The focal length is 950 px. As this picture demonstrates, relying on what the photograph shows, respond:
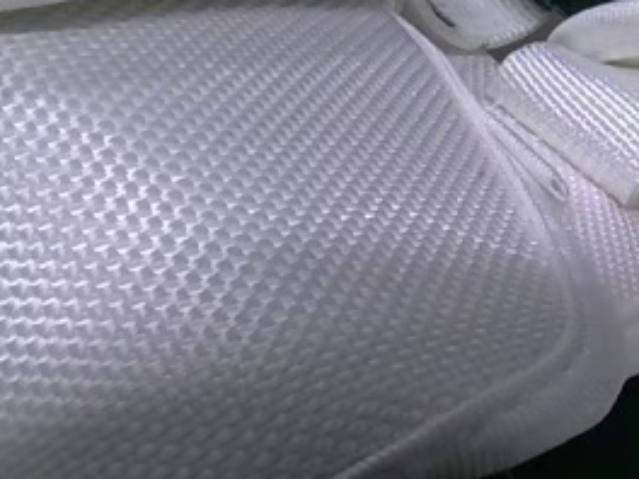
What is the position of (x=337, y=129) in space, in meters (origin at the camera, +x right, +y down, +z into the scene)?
(0.002, -0.010, 0.088)

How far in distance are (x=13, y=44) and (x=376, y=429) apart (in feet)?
0.145

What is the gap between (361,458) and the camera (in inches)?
2.86

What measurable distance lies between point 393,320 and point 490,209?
0.019 m

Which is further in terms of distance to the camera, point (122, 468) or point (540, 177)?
point (540, 177)

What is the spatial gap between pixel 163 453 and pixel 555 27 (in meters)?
0.091

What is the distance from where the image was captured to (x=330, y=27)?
9.8cm

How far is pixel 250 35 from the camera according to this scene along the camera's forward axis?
9.1 cm

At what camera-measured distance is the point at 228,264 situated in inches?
2.88

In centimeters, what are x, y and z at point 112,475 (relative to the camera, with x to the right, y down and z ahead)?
(-1.6, 1.8, 7.0)

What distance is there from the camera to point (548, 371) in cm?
8.0

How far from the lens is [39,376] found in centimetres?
7.1

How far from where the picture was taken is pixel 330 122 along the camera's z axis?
0.088 m

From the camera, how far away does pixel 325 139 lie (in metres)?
0.086

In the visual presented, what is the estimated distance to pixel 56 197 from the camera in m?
0.076

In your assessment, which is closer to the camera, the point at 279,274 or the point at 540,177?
the point at 279,274

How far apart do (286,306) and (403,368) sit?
0.035ft

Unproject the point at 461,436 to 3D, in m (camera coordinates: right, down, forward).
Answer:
(0.011, 0.016, 0.075)

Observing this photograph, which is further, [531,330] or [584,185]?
[584,185]

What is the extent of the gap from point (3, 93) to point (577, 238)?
57 mm
